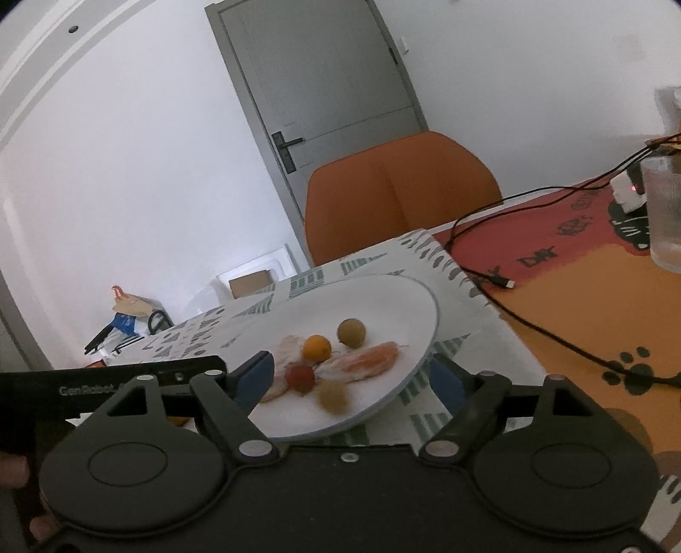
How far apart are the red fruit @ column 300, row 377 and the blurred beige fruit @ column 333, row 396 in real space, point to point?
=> 1.3 in
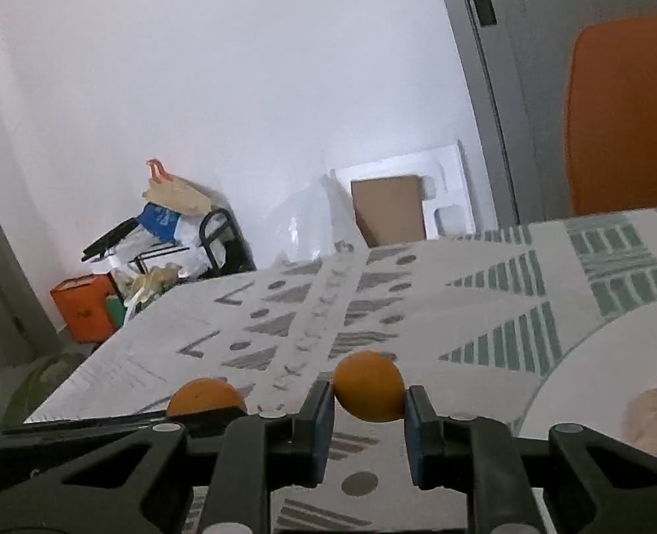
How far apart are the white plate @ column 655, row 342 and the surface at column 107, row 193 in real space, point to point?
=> 88.1 in
